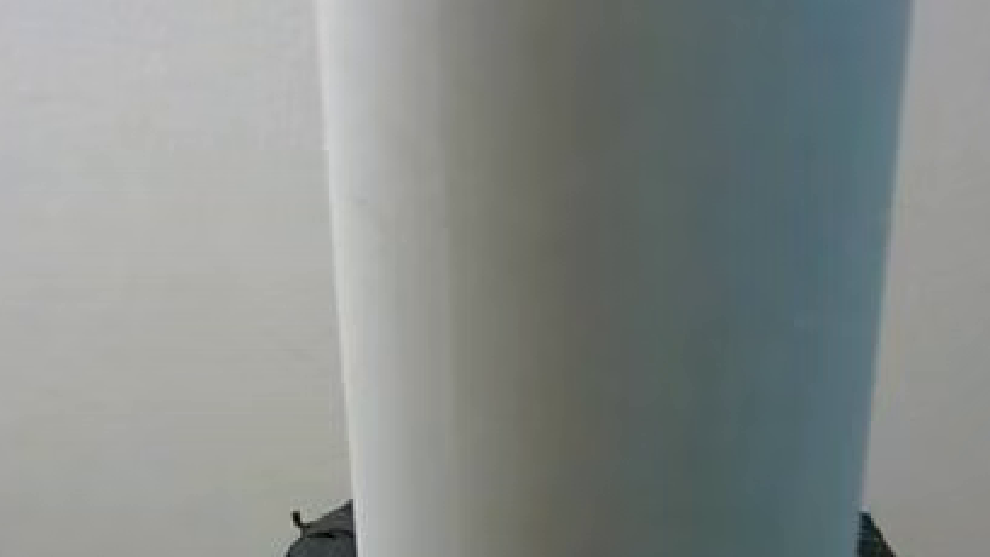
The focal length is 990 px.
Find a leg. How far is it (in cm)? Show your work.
Location: (608, 398)
Opposite edges: (347, 418), (867, 418)
Apparent size = 867 - 347 = 520 px
True size ≈ 3.3 cm
Depth = focal length * true size / apparent size = 990 * 3.3 / 520 = 6.3 cm
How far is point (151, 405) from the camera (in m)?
0.57
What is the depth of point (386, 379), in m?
0.06
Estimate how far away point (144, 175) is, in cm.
53.0
